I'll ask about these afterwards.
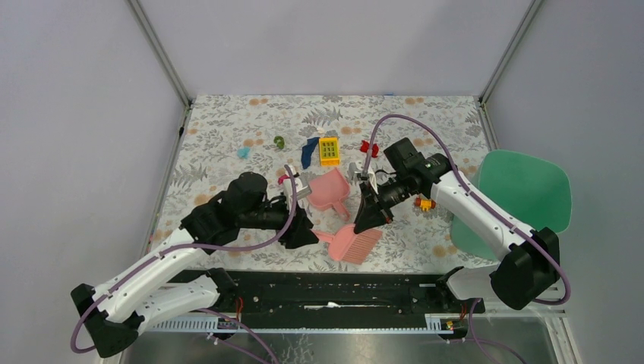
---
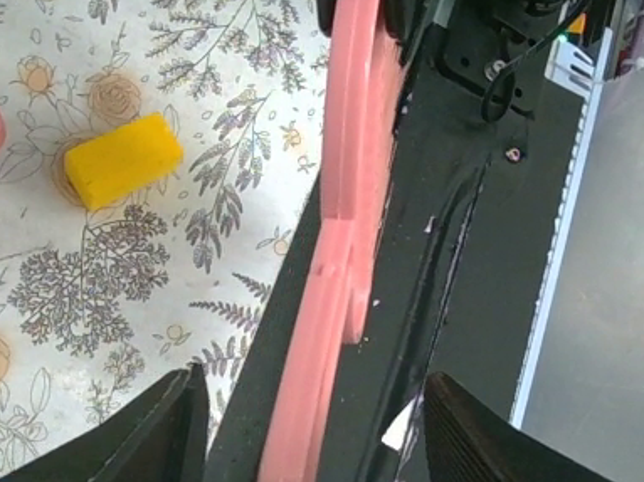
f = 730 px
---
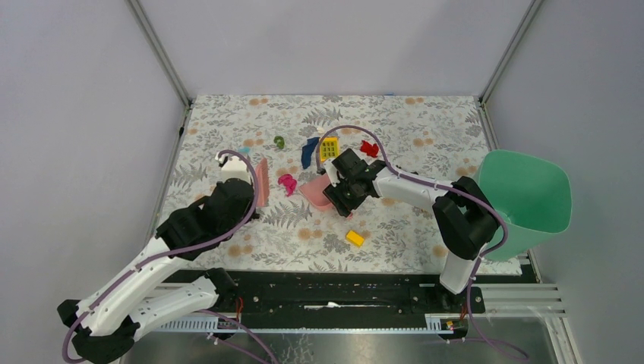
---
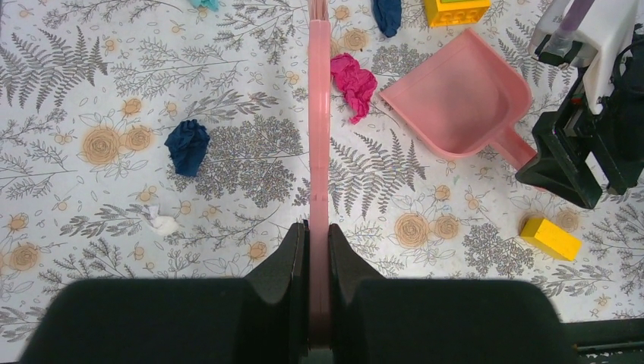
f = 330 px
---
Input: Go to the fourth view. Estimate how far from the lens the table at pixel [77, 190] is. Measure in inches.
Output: About 14.2 inches.
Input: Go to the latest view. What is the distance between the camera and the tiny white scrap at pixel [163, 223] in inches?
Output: About 13.7 inches.
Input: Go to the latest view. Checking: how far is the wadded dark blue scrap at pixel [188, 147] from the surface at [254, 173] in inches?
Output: About 3.1 inches.
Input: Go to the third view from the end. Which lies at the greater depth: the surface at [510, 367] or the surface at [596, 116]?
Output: The surface at [596, 116].
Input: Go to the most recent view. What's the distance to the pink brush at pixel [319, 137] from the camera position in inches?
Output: About 6.0 inches.
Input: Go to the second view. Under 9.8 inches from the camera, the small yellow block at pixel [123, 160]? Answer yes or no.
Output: No.
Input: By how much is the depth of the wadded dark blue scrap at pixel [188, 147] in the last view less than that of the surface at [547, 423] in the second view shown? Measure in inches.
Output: 2.2 inches.
